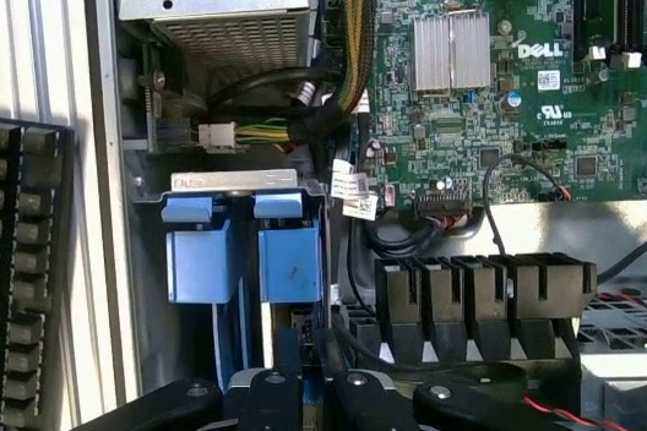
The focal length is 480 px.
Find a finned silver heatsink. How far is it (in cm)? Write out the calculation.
Position in the image: (450, 43)
Endpoints: (413, 54), (489, 52)
Size in pixels = √((489 − 413)² + (54 − 52)²) = 76 px
Physical size ≈ 4.4 cm
Depth = focal length × physical size / size in pixels = 480 × 4.4 / 76 = 27.8 cm
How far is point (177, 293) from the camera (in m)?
0.175
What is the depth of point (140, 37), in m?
0.177
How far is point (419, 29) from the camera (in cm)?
28.7
